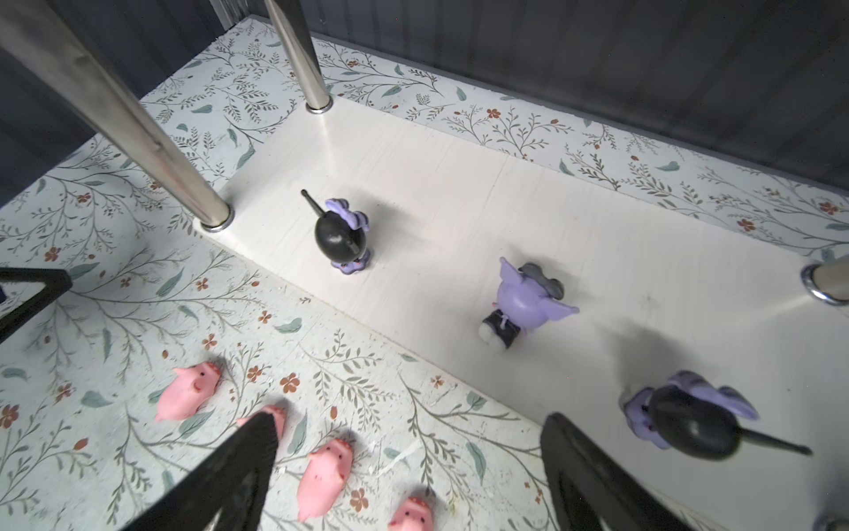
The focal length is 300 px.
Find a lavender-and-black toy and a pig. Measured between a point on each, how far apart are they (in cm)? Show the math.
Lavender-and-black toy: pixel (340, 225), depth: about 19.7 cm
Pig: pixel (190, 390), depth: about 24.5 cm
Offset across the image: about 18.1 cm
Depth offset = 24.5 - 19.7 = 4.8 cm
Distance = sqrt(offset across the image^2 + depth offset^2) = sqrt(18.1^2 + 4.8^2) = 18.7 cm
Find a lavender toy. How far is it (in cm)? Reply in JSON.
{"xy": [529, 306], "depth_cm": 18.8}
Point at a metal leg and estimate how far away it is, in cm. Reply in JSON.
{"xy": [57, 52], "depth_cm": 14.8}
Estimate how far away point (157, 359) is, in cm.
28.3
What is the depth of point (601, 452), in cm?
7.3
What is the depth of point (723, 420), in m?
0.144
